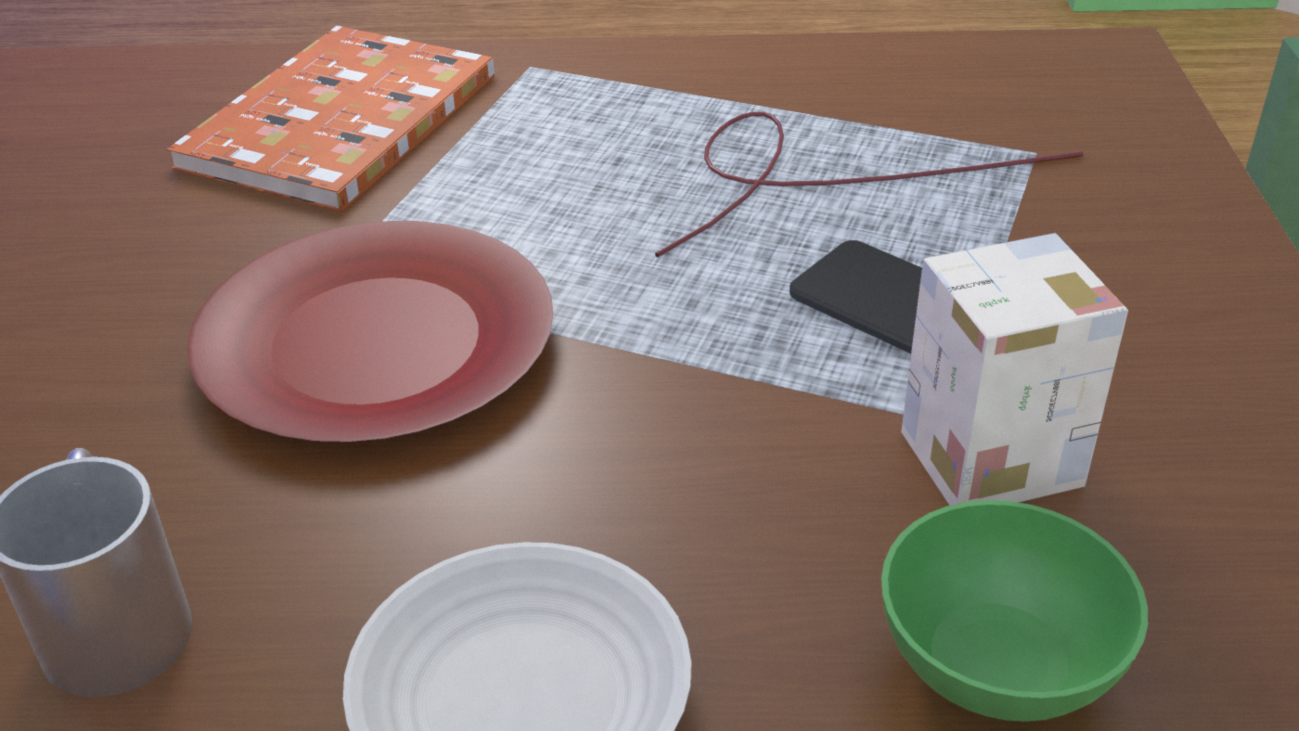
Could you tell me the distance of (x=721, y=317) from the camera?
2.924 feet

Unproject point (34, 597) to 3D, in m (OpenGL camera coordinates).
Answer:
(-0.273, -0.103, -0.627)

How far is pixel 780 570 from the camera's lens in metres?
0.725

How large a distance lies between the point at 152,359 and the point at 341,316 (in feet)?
0.383

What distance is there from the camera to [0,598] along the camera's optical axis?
28.31 inches

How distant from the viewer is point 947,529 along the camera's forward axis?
692 millimetres

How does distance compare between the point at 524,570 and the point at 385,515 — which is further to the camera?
the point at 385,515

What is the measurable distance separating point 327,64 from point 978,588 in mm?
699

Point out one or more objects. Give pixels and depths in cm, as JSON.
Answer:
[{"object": "plate", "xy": [370, 330], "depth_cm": 88.0}, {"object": "mug", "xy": [101, 596], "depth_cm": 63.3}]

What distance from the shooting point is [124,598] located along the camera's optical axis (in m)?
0.642

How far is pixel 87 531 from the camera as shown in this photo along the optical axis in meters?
0.694

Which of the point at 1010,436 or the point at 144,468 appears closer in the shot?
the point at 1010,436

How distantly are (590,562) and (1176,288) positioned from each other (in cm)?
44.7

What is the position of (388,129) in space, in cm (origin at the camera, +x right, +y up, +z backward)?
(-19.4, 17.5, -105.1)

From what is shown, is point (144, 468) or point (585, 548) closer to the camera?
point (585, 548)

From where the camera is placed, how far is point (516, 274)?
90.6 cm

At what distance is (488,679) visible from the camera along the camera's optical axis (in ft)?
2.195

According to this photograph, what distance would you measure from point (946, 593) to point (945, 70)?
0.574 meters
